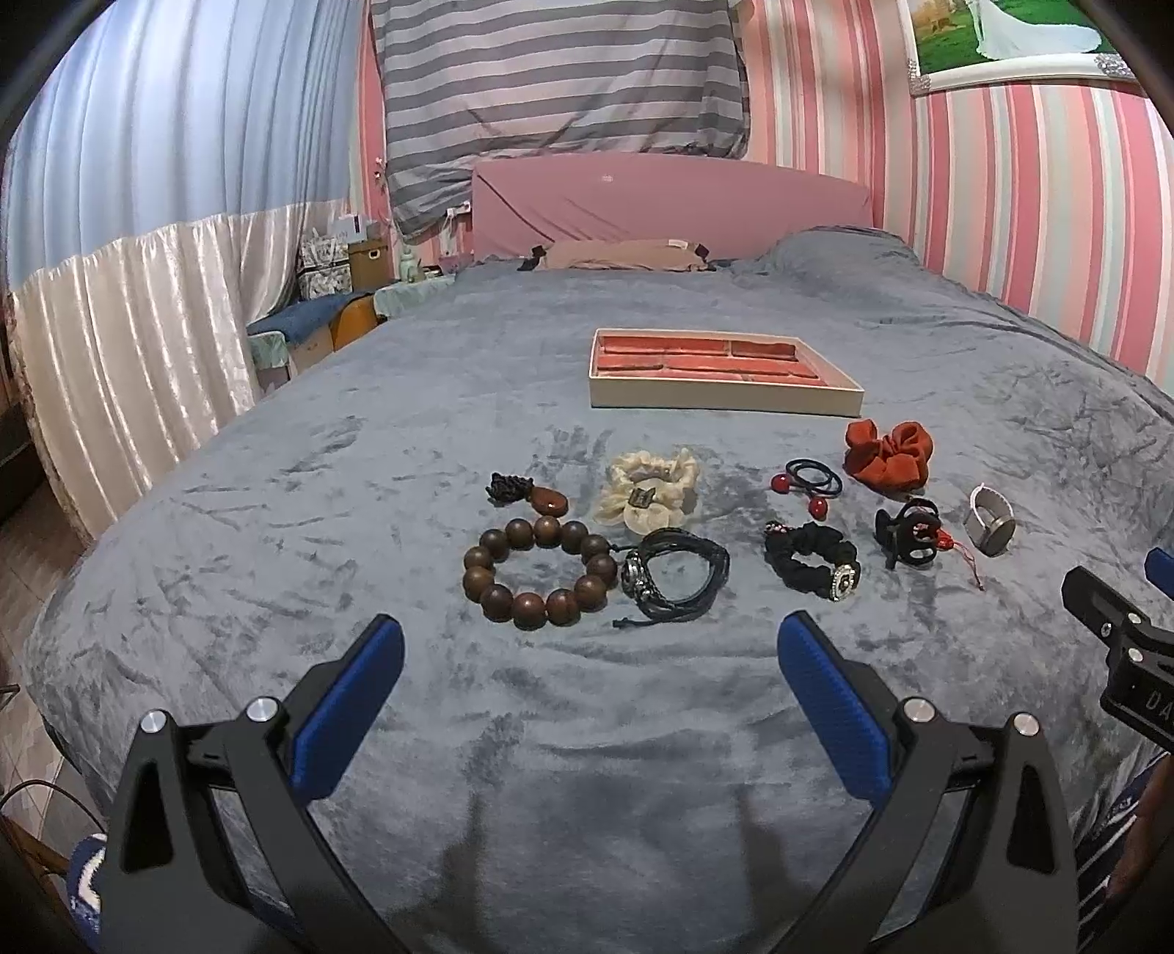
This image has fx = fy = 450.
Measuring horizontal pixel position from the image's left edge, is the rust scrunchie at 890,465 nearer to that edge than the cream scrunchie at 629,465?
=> no
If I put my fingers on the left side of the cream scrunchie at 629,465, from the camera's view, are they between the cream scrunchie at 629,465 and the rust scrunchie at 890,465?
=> no
